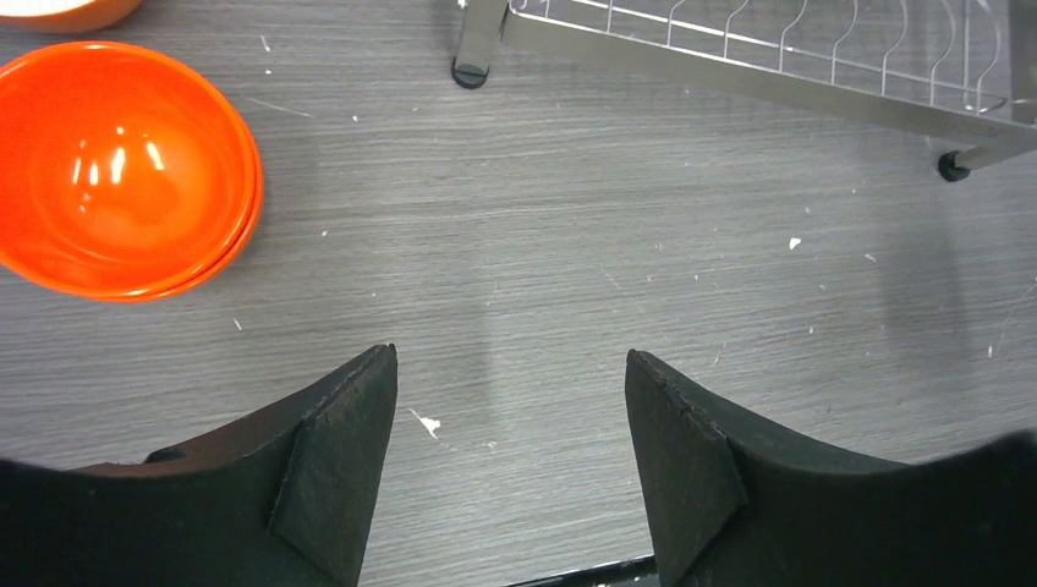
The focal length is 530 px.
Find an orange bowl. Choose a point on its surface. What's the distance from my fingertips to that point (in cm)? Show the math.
Where the fingertips would meet: at (509, 360), depth ~ 14.9 cm
Orange bowl: at (131, 155), depth ~ 24.6 cm
Forward = object depth - fingertip depth = 24.6 - 14.9 = 9.7 cm
Right of the fingertips ~ -17.9 cm
Down from the fingertips ~ -8.4 cm
Total distance = sqrt(forward**2 + right**2 + down**2) = sqrt(9.7**2 + (-17.9)**2 + (-8.4)**2) = 22.0 cm
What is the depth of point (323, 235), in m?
0.306
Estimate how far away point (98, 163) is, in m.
0.242
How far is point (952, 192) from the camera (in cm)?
40.6
